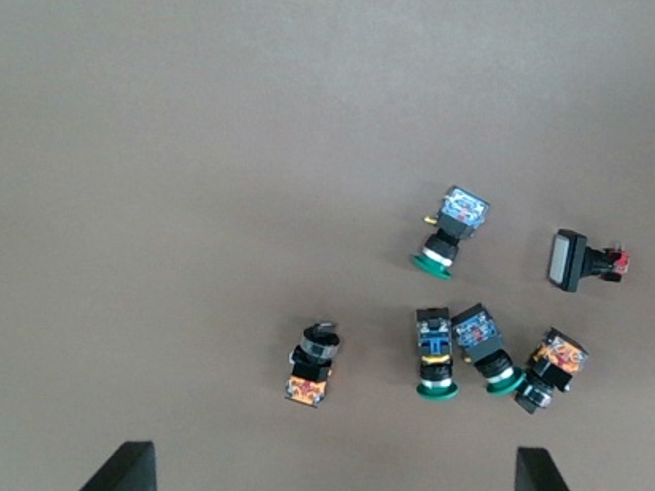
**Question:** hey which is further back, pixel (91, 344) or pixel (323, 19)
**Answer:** pixel (91, 344)

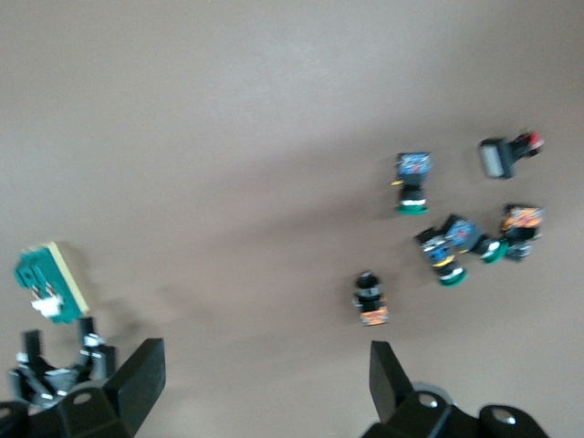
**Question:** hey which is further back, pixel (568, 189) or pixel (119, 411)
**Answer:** pixel (568, 189)

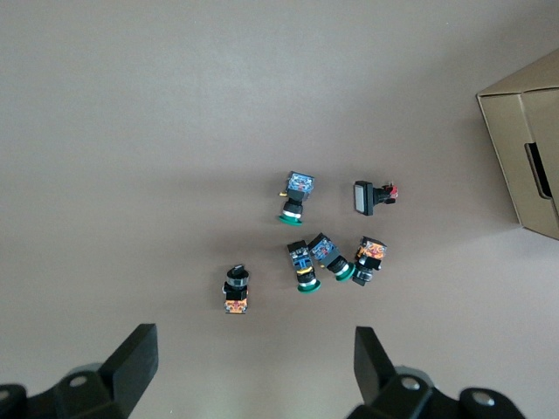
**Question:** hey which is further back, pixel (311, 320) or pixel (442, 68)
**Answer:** pixel (311, 320)

